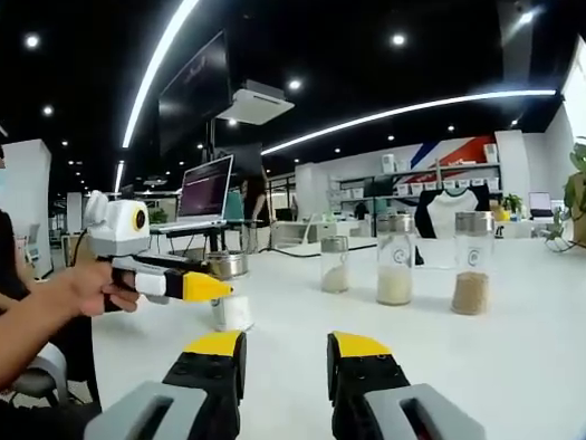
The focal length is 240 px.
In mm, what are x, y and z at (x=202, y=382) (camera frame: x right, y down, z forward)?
(-29, 52, 58)

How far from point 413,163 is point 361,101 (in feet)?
6.653

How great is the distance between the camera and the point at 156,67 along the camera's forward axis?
179.0cm

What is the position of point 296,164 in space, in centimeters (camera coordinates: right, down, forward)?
(8.7, -139.3, 583.2)

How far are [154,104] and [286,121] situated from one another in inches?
101.37

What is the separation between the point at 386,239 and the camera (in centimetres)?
28.6

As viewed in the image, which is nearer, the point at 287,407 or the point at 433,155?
the point at 287,407

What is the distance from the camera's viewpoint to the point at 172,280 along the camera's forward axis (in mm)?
198

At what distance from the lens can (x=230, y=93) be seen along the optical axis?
2.172 ft

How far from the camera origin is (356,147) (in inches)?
212.91

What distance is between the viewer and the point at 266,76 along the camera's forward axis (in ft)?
9.738

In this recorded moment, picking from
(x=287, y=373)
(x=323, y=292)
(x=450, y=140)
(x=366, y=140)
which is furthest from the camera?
(x=366, y=140)

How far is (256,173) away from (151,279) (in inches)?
74.88

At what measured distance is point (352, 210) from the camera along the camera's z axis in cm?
544.4

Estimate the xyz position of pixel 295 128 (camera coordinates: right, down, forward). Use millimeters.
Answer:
(56, -1987, 4881)

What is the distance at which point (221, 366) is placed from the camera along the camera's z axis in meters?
0.069

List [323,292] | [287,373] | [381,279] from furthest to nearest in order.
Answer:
[323,292], [381,279], [287,373]

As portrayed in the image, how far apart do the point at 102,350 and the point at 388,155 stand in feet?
18.355

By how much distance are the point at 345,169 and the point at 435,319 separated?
565.0 cm

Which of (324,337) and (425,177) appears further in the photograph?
(425,177)

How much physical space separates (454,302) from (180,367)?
0.977 ft

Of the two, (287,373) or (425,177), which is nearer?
(287,373)

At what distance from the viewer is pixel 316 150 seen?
578.3 cm
